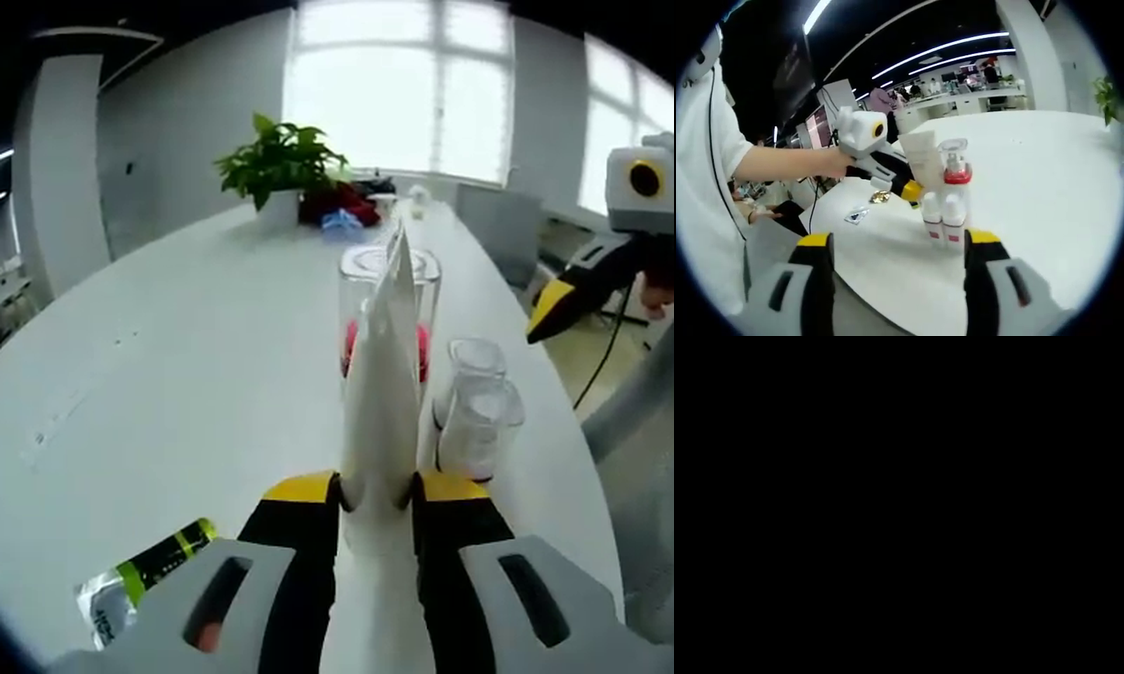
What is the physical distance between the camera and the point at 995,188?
286mm

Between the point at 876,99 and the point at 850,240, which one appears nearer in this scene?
the point at 850,240

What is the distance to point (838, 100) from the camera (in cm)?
417.6

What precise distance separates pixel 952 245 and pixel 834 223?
13.48 inches

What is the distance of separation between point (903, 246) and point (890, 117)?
3.012 metres

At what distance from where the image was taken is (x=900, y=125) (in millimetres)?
3020

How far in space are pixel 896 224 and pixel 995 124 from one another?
69.9 cm

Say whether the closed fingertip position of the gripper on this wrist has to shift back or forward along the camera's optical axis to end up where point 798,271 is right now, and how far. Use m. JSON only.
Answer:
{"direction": "back", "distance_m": 0.077}

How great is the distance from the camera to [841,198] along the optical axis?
518mm

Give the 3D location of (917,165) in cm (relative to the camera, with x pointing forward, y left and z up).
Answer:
(20.5, -2.6, 0.3)

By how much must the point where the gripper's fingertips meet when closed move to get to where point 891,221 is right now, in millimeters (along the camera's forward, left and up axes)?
(198, 27, -71)

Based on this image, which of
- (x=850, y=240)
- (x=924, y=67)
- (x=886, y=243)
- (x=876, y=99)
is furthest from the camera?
(x=924, y=67)

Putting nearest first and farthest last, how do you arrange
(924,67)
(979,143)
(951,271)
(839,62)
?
1. (951,271)
2. (979,143)
3. (839,62)
4. (924,67)

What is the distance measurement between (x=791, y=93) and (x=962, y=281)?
951 mm

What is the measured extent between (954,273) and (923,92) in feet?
18.445

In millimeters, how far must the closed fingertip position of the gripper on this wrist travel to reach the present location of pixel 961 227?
80

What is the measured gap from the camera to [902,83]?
16.505 ft

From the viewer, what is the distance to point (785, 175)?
8.71 inches

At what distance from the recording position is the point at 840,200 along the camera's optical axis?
1.630 feet

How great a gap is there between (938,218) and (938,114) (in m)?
3.528

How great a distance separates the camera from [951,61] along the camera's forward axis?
13.134ft

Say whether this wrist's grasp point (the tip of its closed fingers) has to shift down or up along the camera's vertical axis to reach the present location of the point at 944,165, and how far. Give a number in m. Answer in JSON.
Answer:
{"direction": "up", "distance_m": 0.058}

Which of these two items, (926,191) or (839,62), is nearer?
(926,191)

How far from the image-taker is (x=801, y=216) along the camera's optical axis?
48.8 centimetres

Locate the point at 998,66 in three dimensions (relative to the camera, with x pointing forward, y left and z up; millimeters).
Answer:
(3284, -3509, 3547)

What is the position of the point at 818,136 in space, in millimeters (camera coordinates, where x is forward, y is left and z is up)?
(742, 461, 180)

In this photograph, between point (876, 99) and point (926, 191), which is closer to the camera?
point (926, 191)
